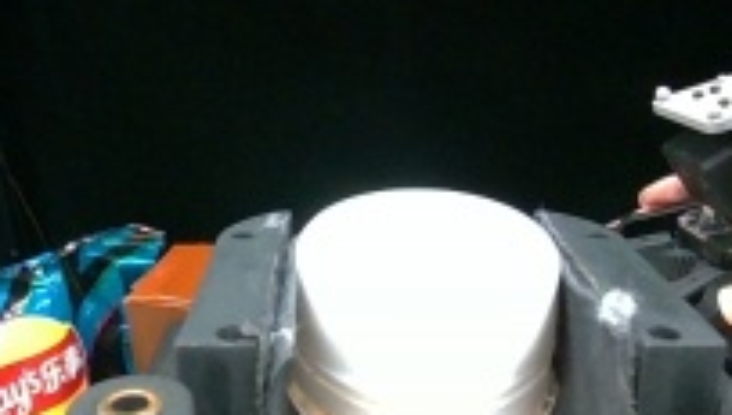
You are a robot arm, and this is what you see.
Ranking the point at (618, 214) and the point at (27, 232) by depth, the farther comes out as the point at (27, 232).
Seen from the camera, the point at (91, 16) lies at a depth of 4.0 feet.
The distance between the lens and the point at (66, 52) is 4.1 feet.
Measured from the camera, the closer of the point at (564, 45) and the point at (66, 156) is the point at (564, 45).
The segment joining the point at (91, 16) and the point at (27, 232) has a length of 1.5 feet.
